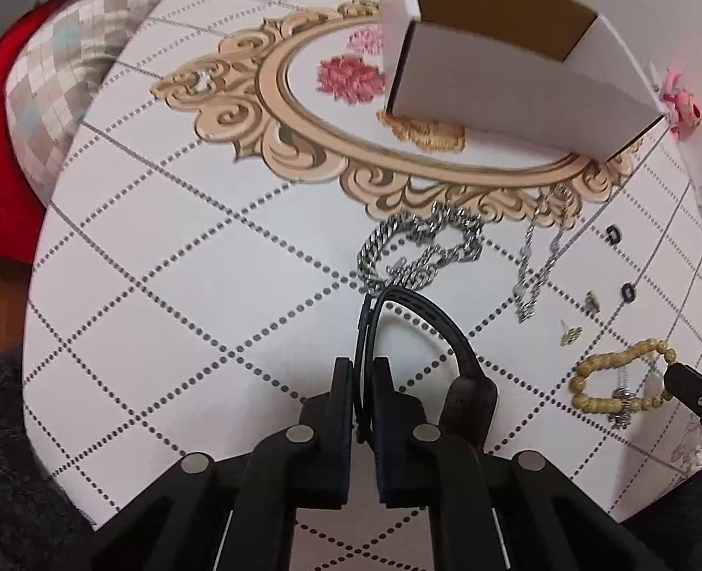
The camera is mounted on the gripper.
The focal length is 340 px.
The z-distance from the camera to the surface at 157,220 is 15.5 cm.
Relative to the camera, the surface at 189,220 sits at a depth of 15.7 cm.
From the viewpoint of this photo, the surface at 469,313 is 15.9 cm away.
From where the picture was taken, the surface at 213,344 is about 14.6 cm away.
